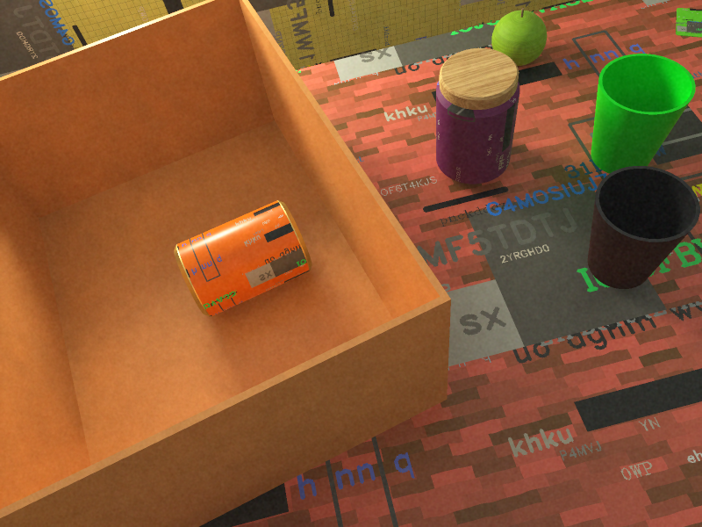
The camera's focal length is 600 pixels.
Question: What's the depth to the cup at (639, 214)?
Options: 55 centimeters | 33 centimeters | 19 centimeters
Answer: 55 centimeters

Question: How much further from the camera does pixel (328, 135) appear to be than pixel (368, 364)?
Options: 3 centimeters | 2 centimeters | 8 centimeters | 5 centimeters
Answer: 8 centimeters

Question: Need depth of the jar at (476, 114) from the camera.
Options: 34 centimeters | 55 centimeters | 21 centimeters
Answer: 55 centimeters

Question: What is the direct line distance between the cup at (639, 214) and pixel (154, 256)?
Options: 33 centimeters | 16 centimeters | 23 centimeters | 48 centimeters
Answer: 48 centimeters

